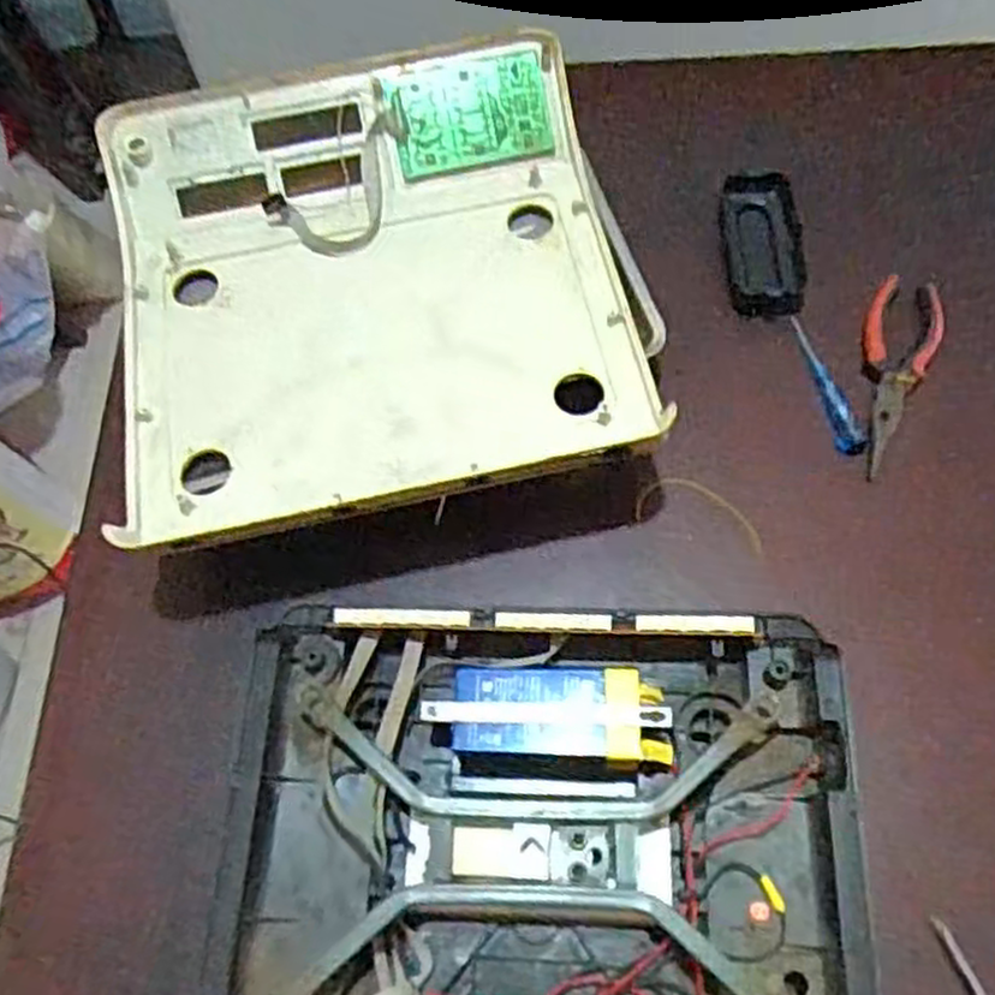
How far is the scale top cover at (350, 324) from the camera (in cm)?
61.2
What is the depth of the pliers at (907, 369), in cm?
62.2
